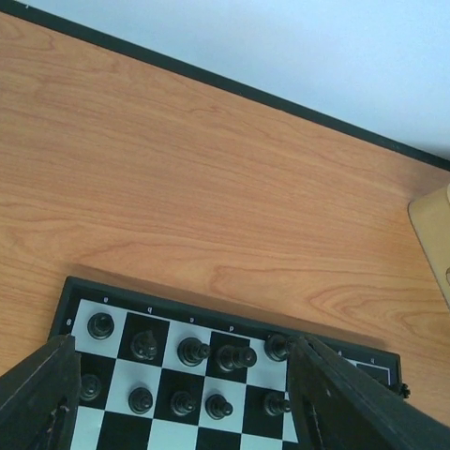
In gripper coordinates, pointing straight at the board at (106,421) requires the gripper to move down.
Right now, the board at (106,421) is 0.17 meters from the gripper tips.
